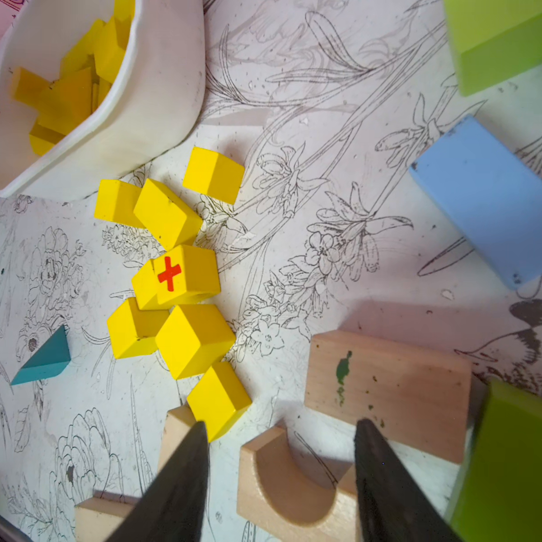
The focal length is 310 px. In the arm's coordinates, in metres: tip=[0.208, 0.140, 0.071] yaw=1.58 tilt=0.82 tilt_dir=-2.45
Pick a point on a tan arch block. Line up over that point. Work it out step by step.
Tan arch block: pixel (291, 484)
Spot straight below the gripper: (331, 409)
Error right in the picture ≈ -0.031 m
Error up in the picture ≈ -0.042 m
Picture right, in the arm's axes = (cos(yaw), sin(yaw)) = (cos(1.58), sin(1.58)) = (-0.009, 1.000)
Picture up, in the arm's axes = (-sin(yaw), cos(yaw)) = (-1.000, -0.009)
Move = error right * picture right + error up * picture up = -0.031 * (-0.009, 1.000) + (-0.042) * (-1.000, -0.009) = (0.042, -0.031) m
Target = tip + move = (0.208, 0.140) + (0.042, -0.031) = (0.250, 0.109) m
Distance to move = sqrt(0.042^2 + (-0.031)^2) = 0.052 m
Already lined up (within 0.02 m)? 0.052 >= 0.02, so no
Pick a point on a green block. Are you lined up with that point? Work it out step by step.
Green block: pixel (530, 468)
Spot straight below the gripper: (331, 409)
Error right in the picture ≈ 0.063 m
Error up in the picture ≈ -0.006 m
Picture right, in the arm's axes = (cos(yaw), sin(yaw)) = (cos(1.58), sin(1.58)) = (-0.009, 1.000)
Picture up, in the arm's axes = (-sin(yaw), cos(yaw)) = (-1.000, -0.009)
Move = error right * picture right + error up * picture up = 0.063 * (-0.009, 1.000) + (-0.006) * (-1.000, -0.009) = (0.005, 0.063) m
Target = tip + move = (0.208, 0.140) + (0.005, 0.063) = (0.213, 0.203) m
Distance to move = sqrt(0.005^2 + 0.063^2) = 0.063 m
Lined up (within 0.02 m)? 0.063 >= 0.02, so no
